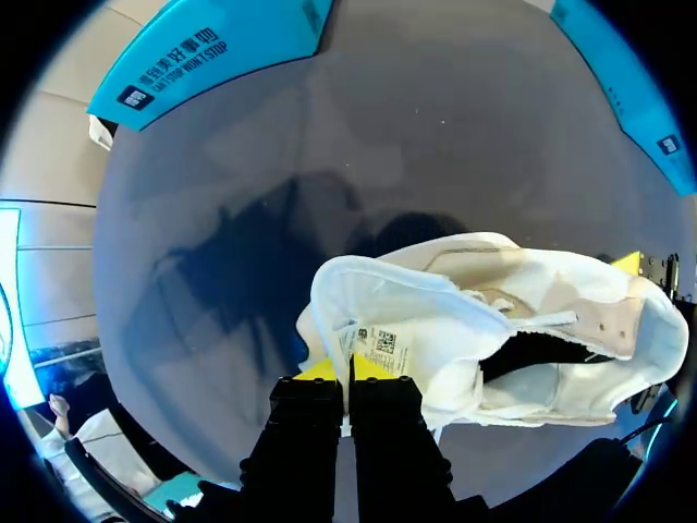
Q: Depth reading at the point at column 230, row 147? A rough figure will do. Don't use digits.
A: eighteen centimetres
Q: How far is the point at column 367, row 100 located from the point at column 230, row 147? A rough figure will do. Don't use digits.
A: thirteen centimetres
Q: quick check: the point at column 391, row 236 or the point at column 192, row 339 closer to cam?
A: the point at column 391, row 236
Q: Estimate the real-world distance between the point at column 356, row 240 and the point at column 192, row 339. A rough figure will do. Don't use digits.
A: twenty centimetres
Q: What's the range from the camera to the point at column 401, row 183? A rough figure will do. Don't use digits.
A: fifteen centimetres
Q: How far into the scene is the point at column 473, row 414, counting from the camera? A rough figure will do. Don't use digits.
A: eleven centimetres
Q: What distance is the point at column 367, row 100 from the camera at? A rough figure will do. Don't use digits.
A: fifteen centimetres
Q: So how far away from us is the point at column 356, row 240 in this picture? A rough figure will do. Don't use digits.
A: sixteen centimetres
